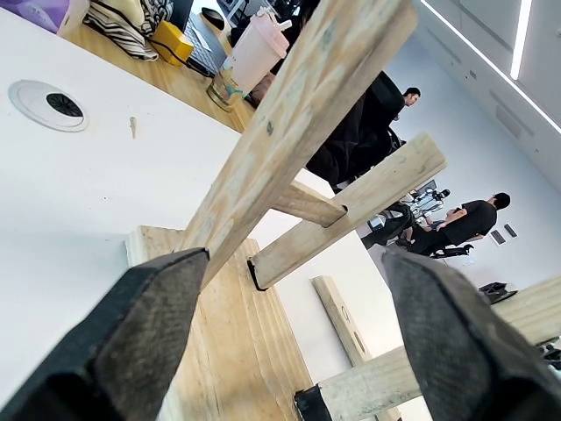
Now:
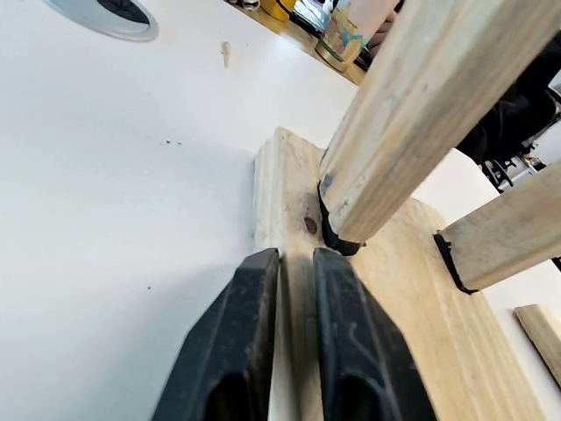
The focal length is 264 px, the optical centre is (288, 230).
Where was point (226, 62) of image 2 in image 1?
[133, 133]
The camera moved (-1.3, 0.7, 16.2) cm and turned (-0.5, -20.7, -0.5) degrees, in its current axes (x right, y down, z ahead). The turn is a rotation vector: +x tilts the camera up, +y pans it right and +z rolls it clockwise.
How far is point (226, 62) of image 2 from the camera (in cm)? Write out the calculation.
Same point in image 1: (133, 133)
Lens distortion: small
Corrected for the turn = (133, 133) rotated by (0.5, 20.7, 0.5) degrees = (243, 142)
Parallax in y = 142 - 62 = 80 px
Pixels from centre = 142 - 230 = -88 px
Depth = (focal length * move down - pixels from centre * move ahead) / parallax = (264 * 0.7 - (-88) * 16.2) / 80 = (184.8 - (-1425.6)) / 80 = 1610.4 / 80 = 20.1 cm
